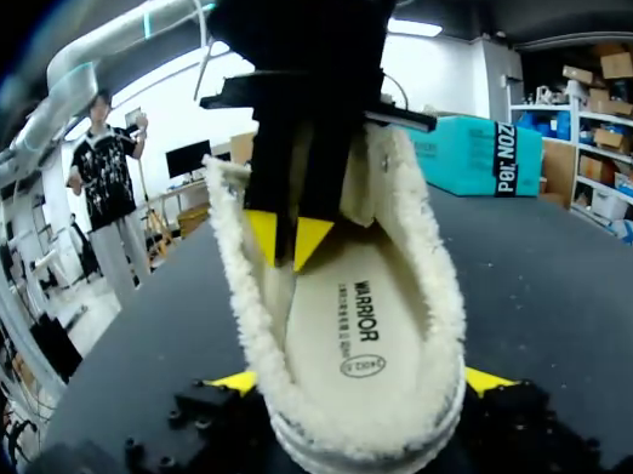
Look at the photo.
(1) Which of the spot at pixel x=169, y=149 and the spot at pixel x=234, y=137 is the camera farther from?
Solution: Looks like the spot at pixel x=169, y=149.
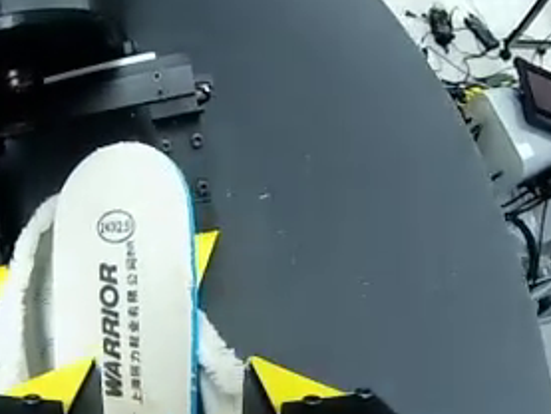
(2) Which of the spot at pixel x=185, y=104 and the spot at pixel x=454, y=263 is the camera farther from?
Solution: Looks like the spot at pixel x=454, y=263.
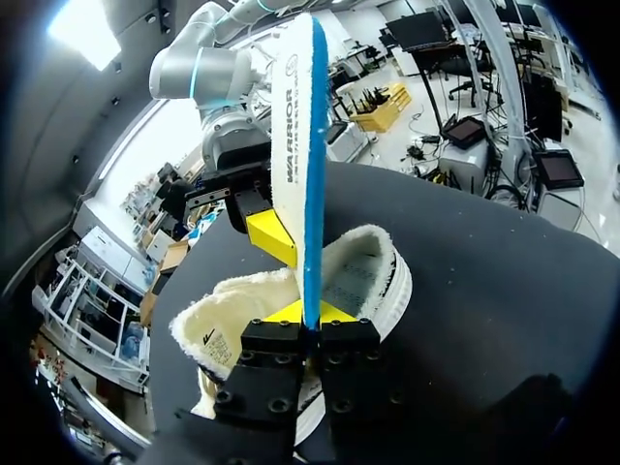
(3) Which of the spot at pixel x=387, y=178 and the spot at pixel x=338, y=271 is the camera farther from?
Solution: Looks like the spot at pixel x=387, y=178.
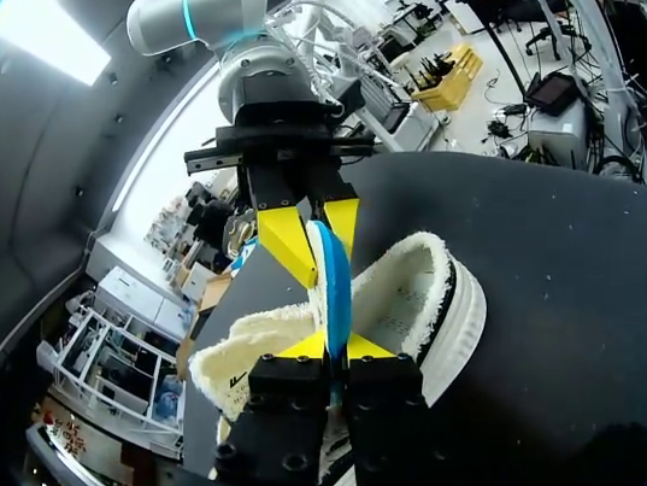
(4) Which of the spot at pixel x=357, y=244 and the spot at pixel x=464, y=63 is the camera farther from?
Solution: Looks like the spot at pixel x=464, y=63.
